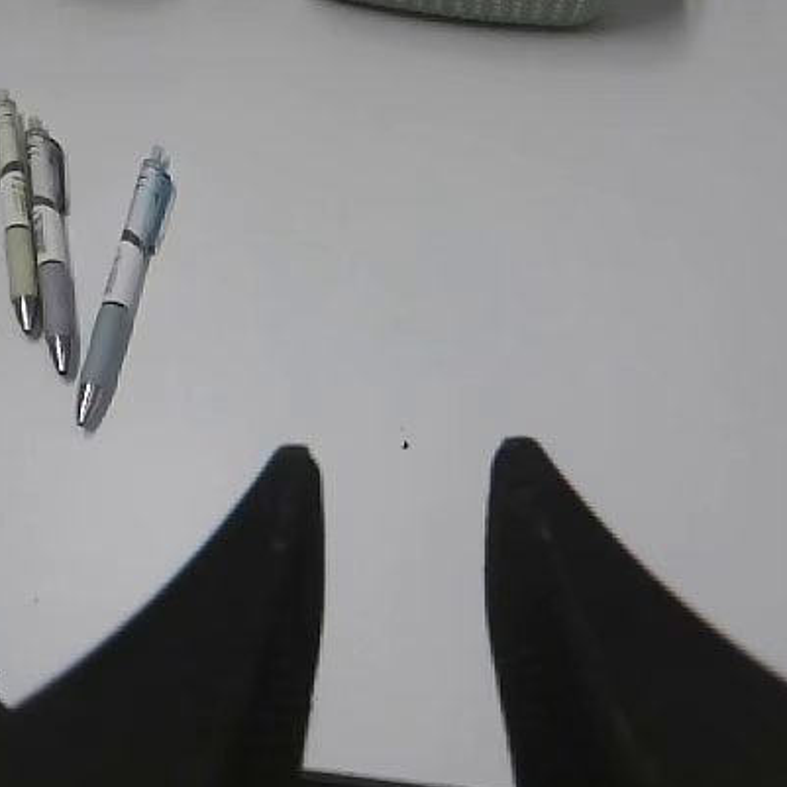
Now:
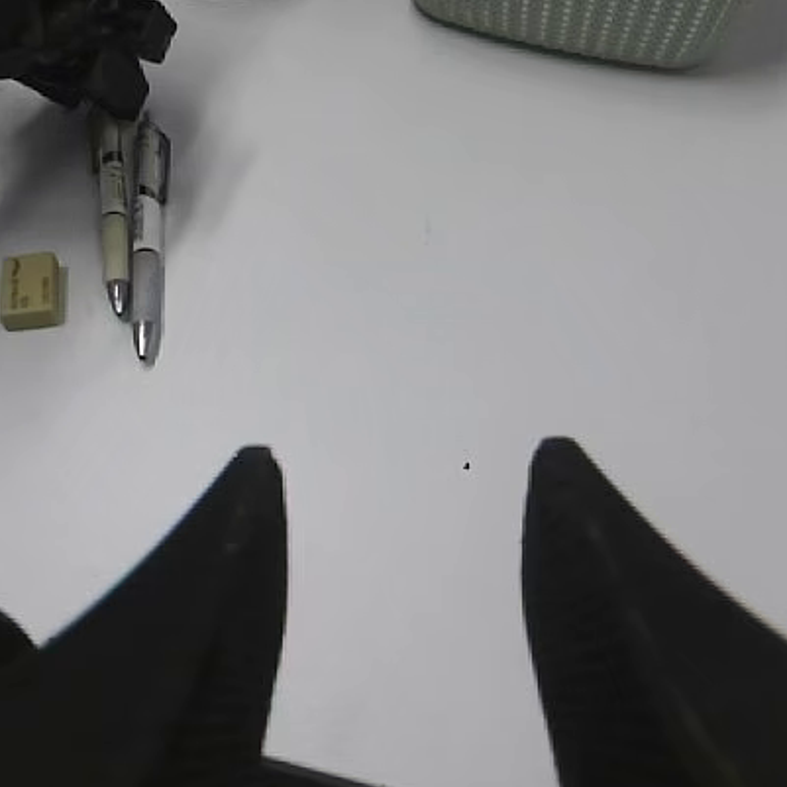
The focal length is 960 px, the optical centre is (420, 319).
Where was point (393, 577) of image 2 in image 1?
[341, 566]
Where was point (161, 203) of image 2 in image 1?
[61, 212]
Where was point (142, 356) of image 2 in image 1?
[62, 371]
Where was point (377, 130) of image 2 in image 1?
[281, 115]
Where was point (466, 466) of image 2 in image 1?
[405, 445]
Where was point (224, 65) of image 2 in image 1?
[115, 62]
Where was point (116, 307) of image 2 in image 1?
[24, 324]
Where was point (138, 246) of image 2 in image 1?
[42, 258]
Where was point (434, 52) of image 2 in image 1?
[331, 30]
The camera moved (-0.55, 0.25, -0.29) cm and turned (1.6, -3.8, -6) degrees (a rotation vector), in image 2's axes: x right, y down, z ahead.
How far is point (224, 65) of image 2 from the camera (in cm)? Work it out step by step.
Same point in image 1: (115, 62)
Lens distortion: small
With the camera's turn undone = (115, 62) rotated by (-1.6, 3.8, 6) degrees = (212, 68)
Disparity in x = 212 − 224 = -12 px
Pixels from centre = 212 − 420 = -208 px
Depth = (focal length × move right − pixels from centre × move ahead) / disparity = (960 × (-0.55) − (-208) × (-0.29)) / (-12) = (-528 − 60.32) / (-12) = -588.32 / (-12) = 49.0 cm
